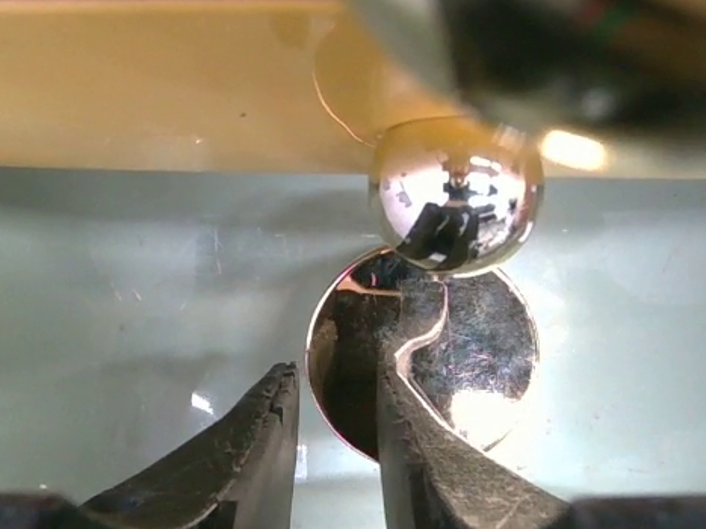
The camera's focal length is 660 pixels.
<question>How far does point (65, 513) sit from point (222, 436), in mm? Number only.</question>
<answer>60</answer>
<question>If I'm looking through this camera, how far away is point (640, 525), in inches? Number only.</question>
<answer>1.3</answer>
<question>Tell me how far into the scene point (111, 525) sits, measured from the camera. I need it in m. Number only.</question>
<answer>0.041</answer>
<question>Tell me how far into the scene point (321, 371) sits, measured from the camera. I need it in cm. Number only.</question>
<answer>15.4</answer>
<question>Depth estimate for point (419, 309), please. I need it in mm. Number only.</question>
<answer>152</answer>
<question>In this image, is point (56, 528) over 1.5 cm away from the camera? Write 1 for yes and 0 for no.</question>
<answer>1</answer>
